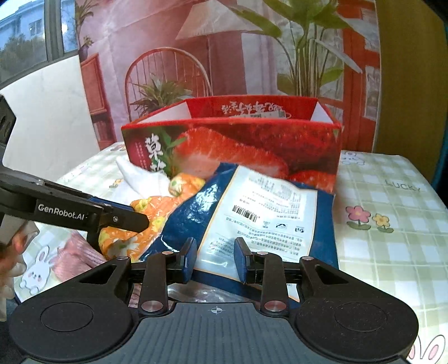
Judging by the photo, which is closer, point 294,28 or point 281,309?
point 281,309

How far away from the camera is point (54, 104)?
85.7 centimetres

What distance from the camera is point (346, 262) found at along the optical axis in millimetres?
195

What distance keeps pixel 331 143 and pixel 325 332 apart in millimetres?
209

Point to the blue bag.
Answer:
(251, 213)

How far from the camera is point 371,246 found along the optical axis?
202 mm

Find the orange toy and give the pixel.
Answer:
[159, 208]

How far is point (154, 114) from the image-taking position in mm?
369

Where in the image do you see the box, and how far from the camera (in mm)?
(232, 148), 249 mm

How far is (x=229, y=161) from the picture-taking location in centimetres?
26.1

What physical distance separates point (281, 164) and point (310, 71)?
0.402 m

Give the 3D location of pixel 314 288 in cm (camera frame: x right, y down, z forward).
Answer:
(3.6, 3.3, 6.3)

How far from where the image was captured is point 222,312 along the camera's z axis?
0.055 meters

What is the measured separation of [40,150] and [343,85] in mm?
1427

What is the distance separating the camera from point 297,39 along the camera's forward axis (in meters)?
0.407

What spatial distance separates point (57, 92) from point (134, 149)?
1077 millimetres

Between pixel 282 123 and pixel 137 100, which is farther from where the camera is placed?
pixel 137 100

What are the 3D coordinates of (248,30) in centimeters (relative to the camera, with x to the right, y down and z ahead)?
(9.7, -46.4, 44.7)

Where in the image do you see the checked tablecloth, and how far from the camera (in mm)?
(392, 201), 259 mm

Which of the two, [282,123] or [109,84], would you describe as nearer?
[282,123]

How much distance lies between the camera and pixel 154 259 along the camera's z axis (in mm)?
87
